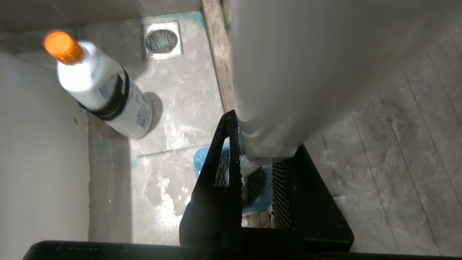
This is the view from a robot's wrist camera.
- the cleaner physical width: 7.8 cm
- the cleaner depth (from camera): 30.1 cm
